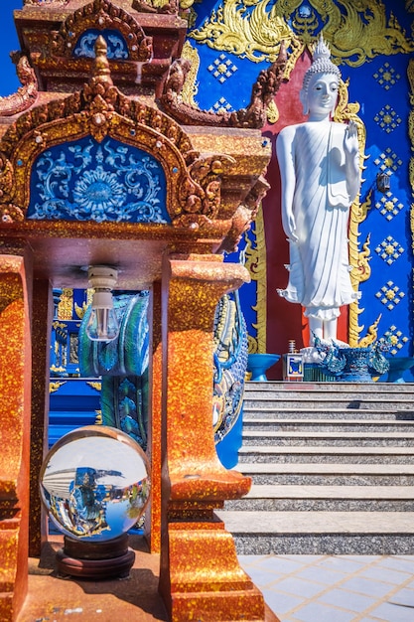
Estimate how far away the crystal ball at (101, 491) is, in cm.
159.4
